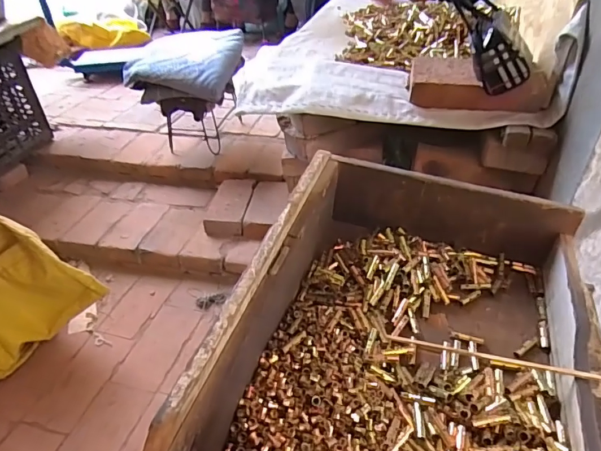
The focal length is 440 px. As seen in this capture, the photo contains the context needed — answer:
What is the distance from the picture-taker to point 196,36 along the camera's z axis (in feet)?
4.790

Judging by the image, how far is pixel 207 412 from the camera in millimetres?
346

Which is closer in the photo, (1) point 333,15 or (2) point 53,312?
(2) point 53,312

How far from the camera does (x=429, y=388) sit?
1.522 feet

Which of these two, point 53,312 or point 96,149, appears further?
point 96,149

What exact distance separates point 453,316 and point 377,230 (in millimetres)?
175

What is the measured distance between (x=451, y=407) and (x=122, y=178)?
129.2 centimetres

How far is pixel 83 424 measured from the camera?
87.0 centimetres

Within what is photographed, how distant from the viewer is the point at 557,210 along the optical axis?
1.870ft

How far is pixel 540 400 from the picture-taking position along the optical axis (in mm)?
458

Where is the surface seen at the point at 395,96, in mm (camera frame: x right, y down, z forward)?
(181, -246, 834)

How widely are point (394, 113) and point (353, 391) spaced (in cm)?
53.6

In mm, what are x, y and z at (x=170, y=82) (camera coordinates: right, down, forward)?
(-375, -411, 1261)

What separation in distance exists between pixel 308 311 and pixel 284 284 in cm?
6.2

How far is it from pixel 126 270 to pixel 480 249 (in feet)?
3.034

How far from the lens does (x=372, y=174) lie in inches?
24.99

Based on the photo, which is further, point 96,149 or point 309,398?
point 96,149

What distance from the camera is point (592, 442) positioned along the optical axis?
39.6cm

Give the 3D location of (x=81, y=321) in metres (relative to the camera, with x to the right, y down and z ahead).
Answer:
(-0.524, 0.228, 1.047)

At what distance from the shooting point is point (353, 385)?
459 millimetres

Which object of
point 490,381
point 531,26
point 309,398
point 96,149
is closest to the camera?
point 309,398

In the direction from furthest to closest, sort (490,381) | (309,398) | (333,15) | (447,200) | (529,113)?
(333,15) → (529,113) → (447,200) → (490,381) → (309,398)

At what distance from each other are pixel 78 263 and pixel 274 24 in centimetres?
172.8
